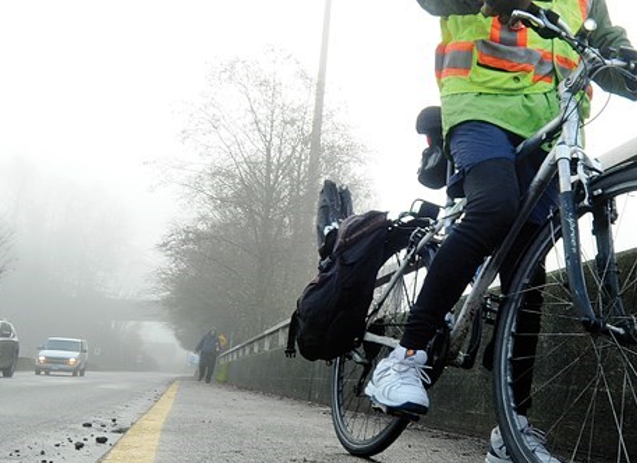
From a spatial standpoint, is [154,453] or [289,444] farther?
[289,444]

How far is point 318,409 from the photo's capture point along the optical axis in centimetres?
791

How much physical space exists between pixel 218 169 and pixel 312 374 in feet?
67.2

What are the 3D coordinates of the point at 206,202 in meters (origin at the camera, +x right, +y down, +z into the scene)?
(-4.09, -1.07, 30.22)

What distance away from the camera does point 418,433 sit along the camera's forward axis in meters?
4.99

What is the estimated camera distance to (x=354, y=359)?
3925mm

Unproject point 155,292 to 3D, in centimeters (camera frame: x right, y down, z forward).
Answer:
(-865, 319, 4401)

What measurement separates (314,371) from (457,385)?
5110 mm

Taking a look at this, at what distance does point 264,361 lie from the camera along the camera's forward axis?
16.1 metres

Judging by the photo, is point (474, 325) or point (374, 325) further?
point (374, 325)

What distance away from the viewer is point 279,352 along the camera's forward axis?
13445 mm

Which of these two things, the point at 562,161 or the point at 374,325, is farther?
the point at 374,325

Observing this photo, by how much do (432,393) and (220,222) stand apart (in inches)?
1052

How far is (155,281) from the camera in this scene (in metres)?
41.1

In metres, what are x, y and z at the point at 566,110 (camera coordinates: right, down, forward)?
(0.84, -0.41, 2.74)

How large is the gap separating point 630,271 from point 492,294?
0.62 meters

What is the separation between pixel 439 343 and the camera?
3027 mm

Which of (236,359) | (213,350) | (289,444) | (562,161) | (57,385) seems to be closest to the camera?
(562,161)

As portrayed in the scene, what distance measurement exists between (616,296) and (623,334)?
0.12 metres

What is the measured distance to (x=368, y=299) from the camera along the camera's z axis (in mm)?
3524

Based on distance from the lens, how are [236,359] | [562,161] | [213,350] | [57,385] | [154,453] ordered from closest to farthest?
[562,161] → [154,453] → [57,385] → [236,359] → [213,350]

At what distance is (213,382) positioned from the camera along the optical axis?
1125 inches

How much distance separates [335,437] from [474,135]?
90.7 inches
